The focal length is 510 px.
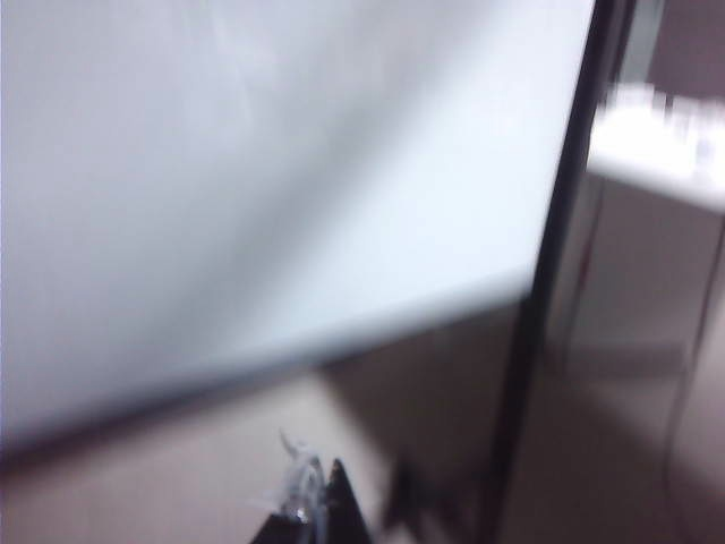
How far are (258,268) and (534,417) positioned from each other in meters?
1.280

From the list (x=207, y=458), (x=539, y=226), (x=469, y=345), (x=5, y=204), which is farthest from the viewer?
(x=469, y=345)

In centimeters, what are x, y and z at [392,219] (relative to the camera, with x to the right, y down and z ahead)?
(2.2, -5.9, 55.6)

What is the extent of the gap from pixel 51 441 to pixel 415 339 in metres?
1.526

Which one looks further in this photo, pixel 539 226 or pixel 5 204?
pixel 539 226

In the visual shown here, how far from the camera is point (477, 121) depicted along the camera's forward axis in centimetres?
57.0

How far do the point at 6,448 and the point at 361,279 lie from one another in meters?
0.349

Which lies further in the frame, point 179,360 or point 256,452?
point 256,452

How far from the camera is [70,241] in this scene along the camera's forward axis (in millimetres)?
389

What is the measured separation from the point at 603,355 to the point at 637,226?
1.501 feet

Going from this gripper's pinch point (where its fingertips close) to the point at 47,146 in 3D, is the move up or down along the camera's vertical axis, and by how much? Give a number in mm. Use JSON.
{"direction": "up", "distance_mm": 125}

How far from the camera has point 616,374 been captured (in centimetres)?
173.7

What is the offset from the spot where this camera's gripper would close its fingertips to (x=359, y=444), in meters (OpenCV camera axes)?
(-0.025, 0.439, 1.336)

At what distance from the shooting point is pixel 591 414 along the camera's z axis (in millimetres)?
1562

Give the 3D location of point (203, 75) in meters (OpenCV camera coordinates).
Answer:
(-0.129, -0.151, 0.394)

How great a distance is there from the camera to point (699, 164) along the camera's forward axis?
1.142 metres

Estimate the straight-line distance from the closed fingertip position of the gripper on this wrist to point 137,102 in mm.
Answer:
363

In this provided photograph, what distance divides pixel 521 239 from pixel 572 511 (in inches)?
34.36

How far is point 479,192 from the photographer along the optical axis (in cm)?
61.6

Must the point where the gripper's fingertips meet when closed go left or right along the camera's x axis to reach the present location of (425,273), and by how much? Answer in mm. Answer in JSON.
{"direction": "right", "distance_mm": 73}

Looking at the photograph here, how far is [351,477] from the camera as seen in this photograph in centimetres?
132.9

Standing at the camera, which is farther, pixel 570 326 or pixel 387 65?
pixel 570 326

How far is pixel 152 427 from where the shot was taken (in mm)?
478

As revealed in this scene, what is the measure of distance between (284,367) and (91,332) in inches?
7.63

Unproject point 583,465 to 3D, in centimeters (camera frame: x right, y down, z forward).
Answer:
(56.4, 51.1, 137.7)

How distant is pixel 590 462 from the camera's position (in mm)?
1387

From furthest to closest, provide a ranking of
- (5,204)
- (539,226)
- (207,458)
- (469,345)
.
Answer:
(469,345) > (207,458) > (539,226) > (5,204)
